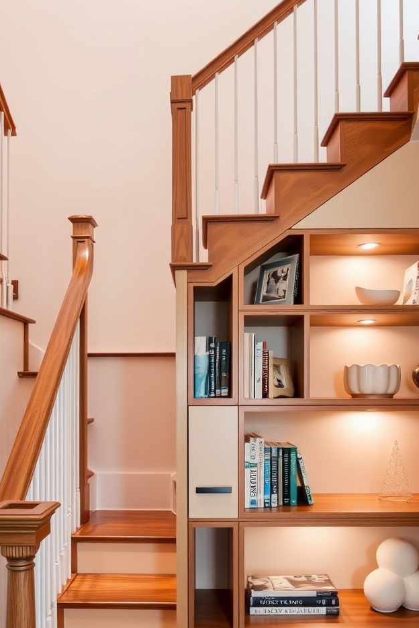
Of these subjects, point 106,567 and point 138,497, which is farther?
point 138,497

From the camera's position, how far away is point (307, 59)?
395 centimetres

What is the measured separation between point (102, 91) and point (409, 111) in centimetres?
226

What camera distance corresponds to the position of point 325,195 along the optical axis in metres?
2.30

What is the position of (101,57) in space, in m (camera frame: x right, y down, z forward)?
(-0.69, -1.59, 3.98)

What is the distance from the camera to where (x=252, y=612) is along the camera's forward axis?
2.18 m

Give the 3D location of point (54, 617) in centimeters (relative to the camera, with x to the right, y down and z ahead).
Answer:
(-59, 115, 216)

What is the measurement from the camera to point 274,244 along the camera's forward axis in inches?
89.6

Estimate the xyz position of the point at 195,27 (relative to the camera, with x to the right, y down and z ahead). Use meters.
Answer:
(-0.10, -1.77, 4.01)

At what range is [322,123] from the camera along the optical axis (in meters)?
3.88

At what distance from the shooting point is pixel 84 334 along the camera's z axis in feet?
9.92

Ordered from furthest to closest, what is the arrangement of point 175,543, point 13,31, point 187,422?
1. point 13,31
2. point 175,543
3. point 187,422

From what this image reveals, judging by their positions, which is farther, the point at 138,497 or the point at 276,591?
the point at 138,497

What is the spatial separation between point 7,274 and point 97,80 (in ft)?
4.68

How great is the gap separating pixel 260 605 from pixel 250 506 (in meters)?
0.38

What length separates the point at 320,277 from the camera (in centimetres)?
259

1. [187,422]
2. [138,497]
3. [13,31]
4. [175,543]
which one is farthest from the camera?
[13,31]

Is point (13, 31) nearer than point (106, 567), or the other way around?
point (106, 567)

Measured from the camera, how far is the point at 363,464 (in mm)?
2506

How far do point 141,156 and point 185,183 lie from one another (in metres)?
1.70

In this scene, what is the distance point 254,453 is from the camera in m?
2.21

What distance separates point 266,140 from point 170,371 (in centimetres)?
153

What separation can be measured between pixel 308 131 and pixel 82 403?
223 cm
